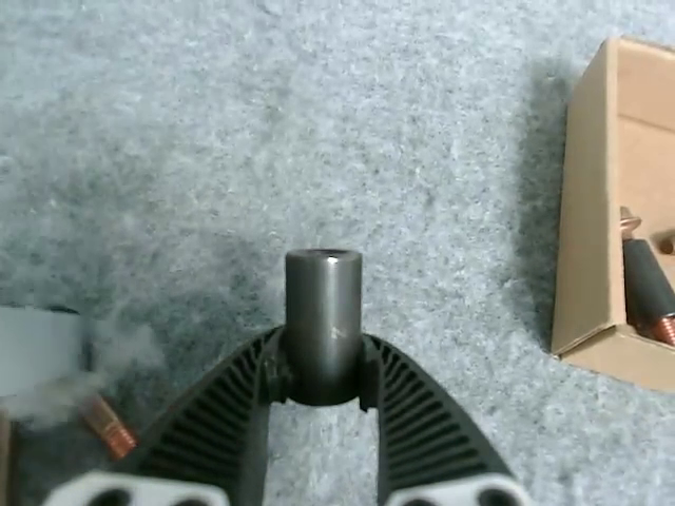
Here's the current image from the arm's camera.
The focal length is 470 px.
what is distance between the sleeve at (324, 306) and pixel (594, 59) 8.2 in.
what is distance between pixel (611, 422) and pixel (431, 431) 5.0 in.
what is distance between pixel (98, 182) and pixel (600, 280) 7.7 in.
